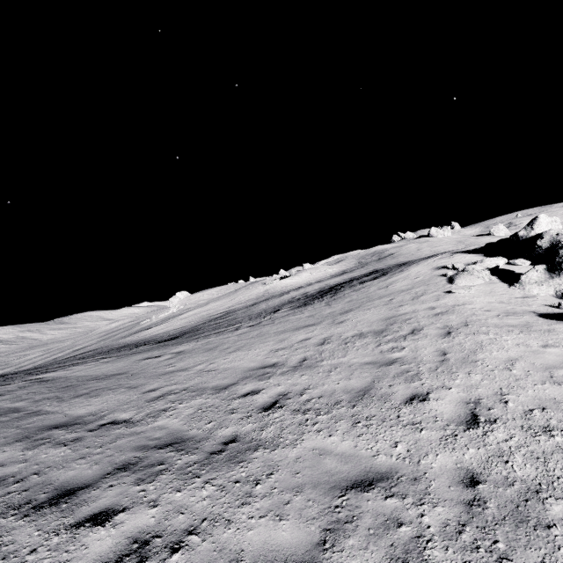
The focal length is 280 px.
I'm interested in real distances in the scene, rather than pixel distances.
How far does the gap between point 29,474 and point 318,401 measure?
5.98m

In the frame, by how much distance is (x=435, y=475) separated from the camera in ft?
13.3

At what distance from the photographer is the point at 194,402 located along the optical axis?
7.86 m

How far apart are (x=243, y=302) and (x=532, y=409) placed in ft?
129

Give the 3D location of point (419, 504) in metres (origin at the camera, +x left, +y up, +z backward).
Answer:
(-1.77, -2.86, -3.62)

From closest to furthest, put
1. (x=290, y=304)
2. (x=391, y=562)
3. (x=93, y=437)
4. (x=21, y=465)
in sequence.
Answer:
(x=391, y=562)
(x=21, y=465)
(x=93, y=437)
(x=290, y=304)

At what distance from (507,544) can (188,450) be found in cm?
501

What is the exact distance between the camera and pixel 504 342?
7.50 metres

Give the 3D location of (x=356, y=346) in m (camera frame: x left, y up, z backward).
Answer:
(-2.54, -2.18, -9.50)

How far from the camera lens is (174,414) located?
7383 mm

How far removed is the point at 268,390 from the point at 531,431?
5.43 m

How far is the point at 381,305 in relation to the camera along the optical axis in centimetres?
1355

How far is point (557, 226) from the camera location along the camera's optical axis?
1648cm

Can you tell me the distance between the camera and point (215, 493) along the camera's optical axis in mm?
4270

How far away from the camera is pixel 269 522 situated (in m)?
3.66

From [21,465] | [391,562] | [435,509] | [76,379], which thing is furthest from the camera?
[76,379]

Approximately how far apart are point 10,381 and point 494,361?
2423 centimetres

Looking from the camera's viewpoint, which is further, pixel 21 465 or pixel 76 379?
pixel 76 379

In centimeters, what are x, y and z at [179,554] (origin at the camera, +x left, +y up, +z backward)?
(121, -326, -336)

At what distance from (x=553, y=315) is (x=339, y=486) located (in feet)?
31.9

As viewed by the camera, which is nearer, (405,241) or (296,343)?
(296,343)

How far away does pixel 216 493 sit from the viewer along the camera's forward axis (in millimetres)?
4285

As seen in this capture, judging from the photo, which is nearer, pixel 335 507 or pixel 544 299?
pixel 335 507
